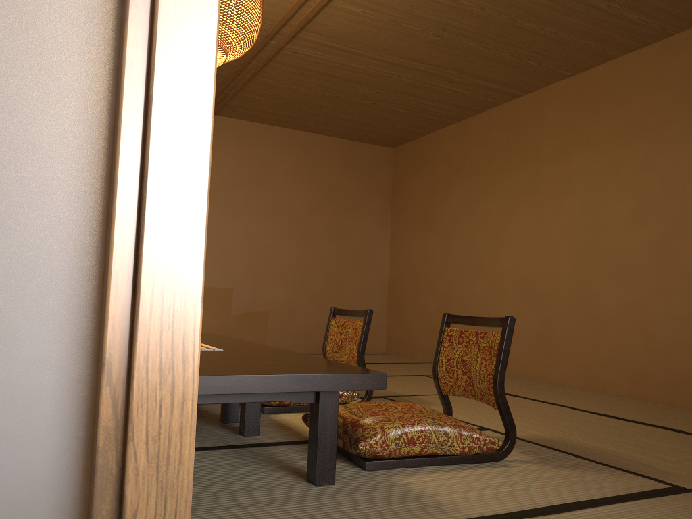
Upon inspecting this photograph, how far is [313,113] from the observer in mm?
6102

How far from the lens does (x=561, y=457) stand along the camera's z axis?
7.71 feet

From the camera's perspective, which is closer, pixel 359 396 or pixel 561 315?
pixel 359 396

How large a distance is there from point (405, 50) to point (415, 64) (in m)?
0.28

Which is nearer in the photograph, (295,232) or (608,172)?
(608,172)

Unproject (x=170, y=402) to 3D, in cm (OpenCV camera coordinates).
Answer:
(-7, 5, 23)

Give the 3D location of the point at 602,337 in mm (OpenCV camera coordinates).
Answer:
(1904, 490, 4448)

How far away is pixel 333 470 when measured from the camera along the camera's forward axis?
1.87 meters

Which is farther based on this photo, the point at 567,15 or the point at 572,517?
the point at 567,15

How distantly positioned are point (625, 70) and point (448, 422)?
345cm

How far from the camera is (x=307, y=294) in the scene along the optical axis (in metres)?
6.72

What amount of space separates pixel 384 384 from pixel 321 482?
36 cm

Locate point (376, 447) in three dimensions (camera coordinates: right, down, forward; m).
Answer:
(0.10, 0.59, 2.01)

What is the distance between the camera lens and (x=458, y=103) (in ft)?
18.5

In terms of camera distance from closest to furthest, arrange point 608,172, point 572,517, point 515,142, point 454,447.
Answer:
point 572,517, point 454,447, point 608,172, point 515,142

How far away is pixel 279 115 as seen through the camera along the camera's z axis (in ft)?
20.5

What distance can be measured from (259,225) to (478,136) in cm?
246

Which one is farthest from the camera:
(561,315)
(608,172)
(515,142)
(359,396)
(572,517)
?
(515,142)

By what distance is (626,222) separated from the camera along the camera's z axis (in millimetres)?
4334

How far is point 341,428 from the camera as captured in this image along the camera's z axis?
2.17 meters

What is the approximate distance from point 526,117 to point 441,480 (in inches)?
162

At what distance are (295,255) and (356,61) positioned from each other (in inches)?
98.8

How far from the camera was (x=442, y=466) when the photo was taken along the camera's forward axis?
84.0 inches
